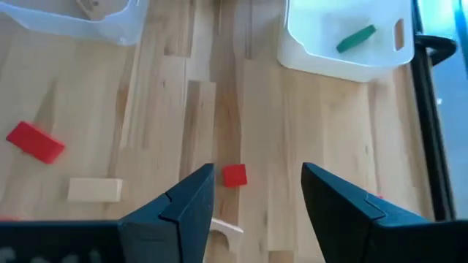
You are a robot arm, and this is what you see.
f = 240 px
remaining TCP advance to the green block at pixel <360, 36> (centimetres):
35.1
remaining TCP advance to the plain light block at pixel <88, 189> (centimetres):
16.5
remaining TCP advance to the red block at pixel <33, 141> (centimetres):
19.0
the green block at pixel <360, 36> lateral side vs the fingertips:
right
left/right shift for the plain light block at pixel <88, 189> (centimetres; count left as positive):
20.7
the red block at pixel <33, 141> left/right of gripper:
left
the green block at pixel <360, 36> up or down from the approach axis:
up
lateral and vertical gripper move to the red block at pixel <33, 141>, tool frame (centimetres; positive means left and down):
[28.3, 6.5]
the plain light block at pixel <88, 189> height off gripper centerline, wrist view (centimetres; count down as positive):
12.3
